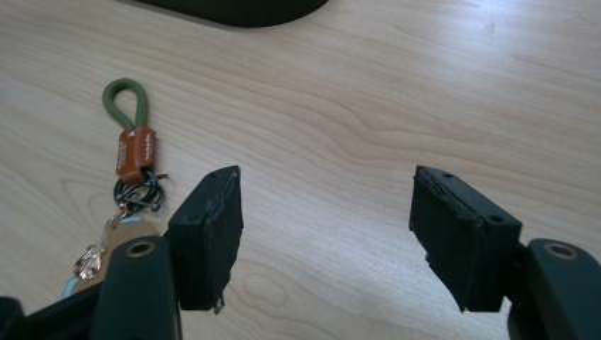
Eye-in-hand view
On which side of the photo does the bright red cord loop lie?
The left, but the loop is green.
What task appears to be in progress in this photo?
The task is unclear, although the gripper may be about to pick up the keychain on the table.
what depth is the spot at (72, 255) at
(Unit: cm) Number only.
18.1
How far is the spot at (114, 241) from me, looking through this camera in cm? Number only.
17.6
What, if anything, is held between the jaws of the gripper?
Nothing; the jaws are open and empty.
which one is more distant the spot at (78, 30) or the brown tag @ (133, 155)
spot at (78, 30)
